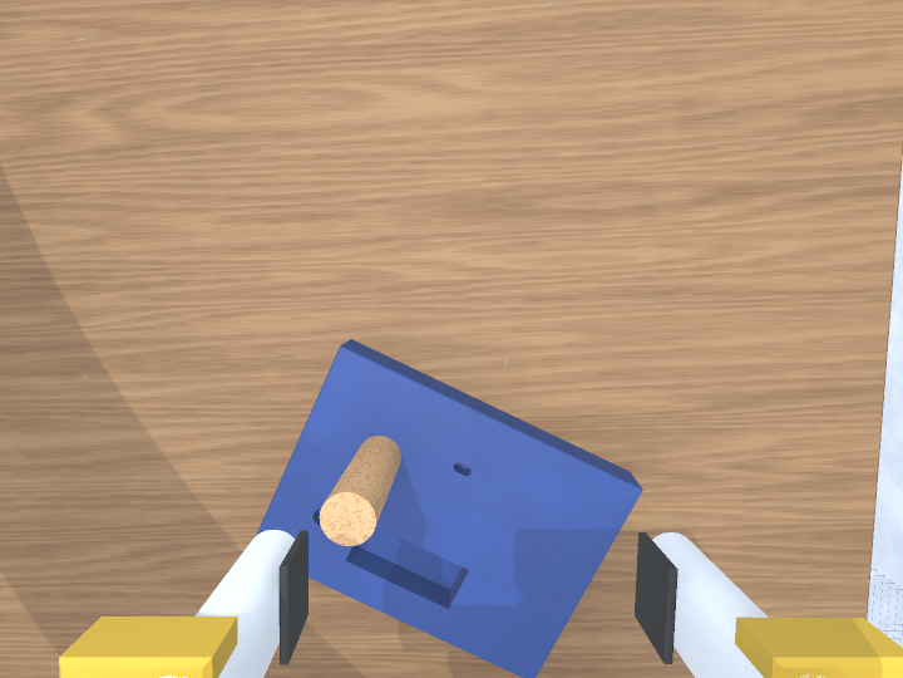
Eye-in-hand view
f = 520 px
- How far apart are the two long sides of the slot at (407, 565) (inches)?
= 0.8
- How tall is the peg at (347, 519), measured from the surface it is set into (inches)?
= 2.1
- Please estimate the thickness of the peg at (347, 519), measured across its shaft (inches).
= 0.7
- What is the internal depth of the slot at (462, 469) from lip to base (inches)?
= 0.3
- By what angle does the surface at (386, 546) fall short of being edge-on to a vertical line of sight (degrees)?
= 90
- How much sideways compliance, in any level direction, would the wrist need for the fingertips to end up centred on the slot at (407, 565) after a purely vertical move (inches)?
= 2.3
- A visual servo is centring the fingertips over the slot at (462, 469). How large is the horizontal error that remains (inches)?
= 0.4
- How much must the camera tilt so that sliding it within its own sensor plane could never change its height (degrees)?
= 9
